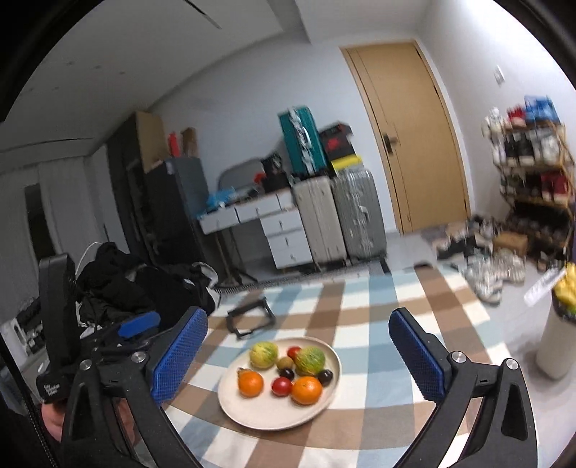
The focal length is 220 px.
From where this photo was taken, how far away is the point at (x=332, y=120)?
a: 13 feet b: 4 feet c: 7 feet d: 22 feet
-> c: 7 feet
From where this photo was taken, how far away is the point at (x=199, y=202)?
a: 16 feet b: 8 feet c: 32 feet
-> b: 8 feet
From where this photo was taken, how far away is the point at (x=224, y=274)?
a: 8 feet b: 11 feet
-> a: 8 feet
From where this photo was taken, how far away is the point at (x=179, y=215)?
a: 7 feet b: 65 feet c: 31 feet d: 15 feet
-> a: 7 feet
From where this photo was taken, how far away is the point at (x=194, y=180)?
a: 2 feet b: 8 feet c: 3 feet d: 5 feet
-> b: 8 feet
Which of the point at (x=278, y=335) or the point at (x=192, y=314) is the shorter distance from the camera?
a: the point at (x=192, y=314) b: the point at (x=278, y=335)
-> a: the point at (x=192, y=314)
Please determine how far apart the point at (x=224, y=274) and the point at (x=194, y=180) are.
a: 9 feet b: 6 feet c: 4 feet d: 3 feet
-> c: 4 feet
